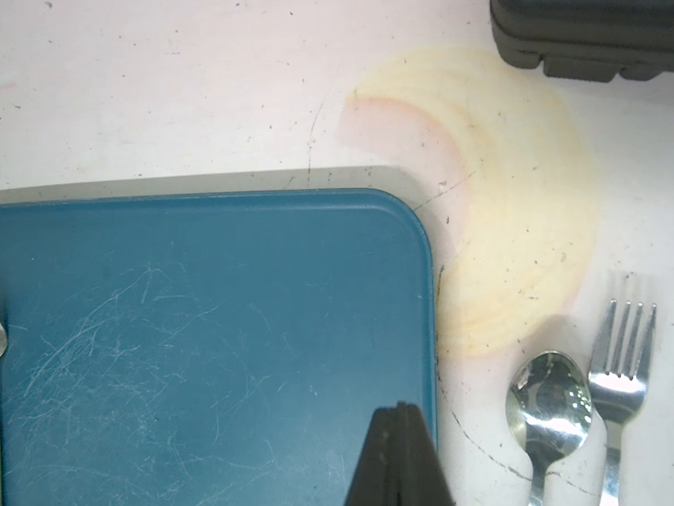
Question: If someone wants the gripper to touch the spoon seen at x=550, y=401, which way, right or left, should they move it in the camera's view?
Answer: right

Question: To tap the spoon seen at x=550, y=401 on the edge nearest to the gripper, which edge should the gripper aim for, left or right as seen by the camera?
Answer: left

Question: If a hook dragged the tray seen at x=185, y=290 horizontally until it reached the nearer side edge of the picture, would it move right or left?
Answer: left

